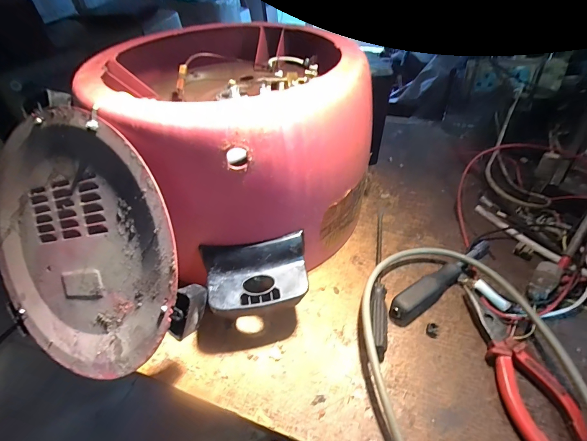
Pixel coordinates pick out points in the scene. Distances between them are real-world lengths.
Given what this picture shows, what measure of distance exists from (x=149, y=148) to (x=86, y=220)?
10.5 centimetres

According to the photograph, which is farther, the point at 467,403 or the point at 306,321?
the point at 306,321

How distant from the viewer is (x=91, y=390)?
105.4cm

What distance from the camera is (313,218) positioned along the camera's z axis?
13.01 inches

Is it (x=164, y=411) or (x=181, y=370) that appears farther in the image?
(x=164, y=411)

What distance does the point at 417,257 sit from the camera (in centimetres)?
39.5

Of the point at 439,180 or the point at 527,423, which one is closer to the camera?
the point at 527,423

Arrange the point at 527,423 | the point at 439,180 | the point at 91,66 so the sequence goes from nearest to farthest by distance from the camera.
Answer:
the point at 527,423 → the point at 91,66 → the point at 439,180

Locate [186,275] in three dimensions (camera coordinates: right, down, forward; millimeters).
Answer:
(-114, 59, 333)

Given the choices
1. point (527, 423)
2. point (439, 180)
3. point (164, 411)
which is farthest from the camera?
point (164, 411)

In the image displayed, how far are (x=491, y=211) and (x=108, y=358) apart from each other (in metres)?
0.504

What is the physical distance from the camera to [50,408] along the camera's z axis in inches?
41.36

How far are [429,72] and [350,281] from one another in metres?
1.472

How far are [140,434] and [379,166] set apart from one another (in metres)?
1.098

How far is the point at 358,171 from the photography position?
352 millimetres

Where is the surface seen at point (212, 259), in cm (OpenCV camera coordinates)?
(-8.1, 3.9, 31.4)

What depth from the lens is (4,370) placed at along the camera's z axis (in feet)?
3.784

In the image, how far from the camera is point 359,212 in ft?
1.515

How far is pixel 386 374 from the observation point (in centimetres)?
29.8

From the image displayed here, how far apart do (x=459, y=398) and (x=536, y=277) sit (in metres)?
0.169

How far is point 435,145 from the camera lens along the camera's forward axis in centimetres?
58.0

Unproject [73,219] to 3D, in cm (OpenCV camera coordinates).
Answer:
(-21.0, -0.1, 29.8)

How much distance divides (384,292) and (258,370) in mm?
158
